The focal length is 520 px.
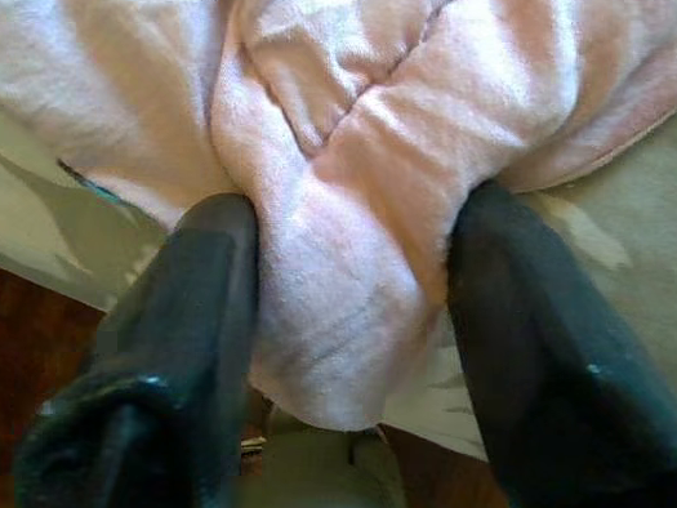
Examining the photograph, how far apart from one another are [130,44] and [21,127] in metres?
0.039

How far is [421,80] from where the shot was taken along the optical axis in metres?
0.084

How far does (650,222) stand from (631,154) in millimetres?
13

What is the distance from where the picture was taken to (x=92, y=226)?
0.388ft

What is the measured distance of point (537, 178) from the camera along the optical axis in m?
0.090

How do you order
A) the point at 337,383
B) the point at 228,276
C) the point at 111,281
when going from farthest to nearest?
the point at 111,281 > the point at 337,383 > the point at 228,276

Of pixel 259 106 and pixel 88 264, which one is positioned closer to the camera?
pixel 259 106

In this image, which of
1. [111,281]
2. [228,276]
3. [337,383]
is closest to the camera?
[228,276]

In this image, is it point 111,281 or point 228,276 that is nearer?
point 228,276

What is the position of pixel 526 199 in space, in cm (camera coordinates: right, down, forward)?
(3.4, -1.0, 9.1)

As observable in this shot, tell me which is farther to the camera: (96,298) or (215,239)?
(96,298)

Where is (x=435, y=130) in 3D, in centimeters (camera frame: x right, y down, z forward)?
(1.6, -2.0, 8.3)

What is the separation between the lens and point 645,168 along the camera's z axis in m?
0.086

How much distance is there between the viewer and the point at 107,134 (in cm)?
9.6

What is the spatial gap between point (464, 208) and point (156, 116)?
5.8 centimetres

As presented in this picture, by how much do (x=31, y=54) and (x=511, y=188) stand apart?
0.090 metres

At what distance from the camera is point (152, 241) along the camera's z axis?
111mm

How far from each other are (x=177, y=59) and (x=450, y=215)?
5.5 centimetres

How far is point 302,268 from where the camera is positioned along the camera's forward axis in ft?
0.288

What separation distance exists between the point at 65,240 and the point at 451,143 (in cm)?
9.6

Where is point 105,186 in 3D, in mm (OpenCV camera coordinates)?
(-48, -14, 104)

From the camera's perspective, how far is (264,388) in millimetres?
99

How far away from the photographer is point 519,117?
8.1 centimetres
